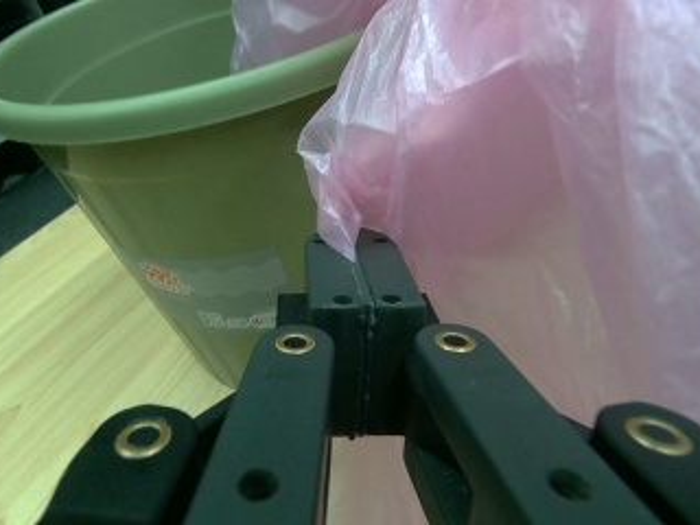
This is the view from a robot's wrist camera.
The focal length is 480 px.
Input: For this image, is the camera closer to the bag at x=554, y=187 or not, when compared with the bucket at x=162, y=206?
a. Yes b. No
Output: a
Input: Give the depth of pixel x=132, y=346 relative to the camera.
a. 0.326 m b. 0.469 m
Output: a
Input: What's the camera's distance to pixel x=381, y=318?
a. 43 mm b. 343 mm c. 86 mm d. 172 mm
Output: c
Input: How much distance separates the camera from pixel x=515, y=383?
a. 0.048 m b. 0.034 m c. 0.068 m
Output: c
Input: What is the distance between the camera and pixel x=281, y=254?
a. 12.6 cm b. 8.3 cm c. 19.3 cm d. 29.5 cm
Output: c
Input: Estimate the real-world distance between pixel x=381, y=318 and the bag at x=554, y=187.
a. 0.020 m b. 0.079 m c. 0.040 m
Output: b
